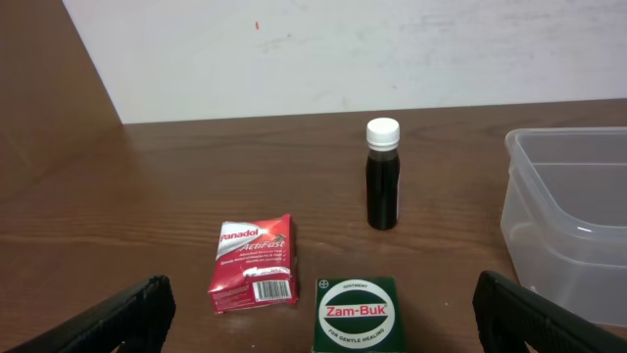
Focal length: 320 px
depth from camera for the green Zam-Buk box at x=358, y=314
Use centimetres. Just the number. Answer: 23.4
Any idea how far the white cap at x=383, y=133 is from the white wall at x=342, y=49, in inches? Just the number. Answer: 12.6
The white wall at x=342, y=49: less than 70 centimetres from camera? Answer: Yes.
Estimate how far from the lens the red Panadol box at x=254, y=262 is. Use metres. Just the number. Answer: 0.273
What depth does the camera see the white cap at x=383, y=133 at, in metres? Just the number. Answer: 0.286
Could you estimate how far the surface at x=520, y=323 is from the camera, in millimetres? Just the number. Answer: 74
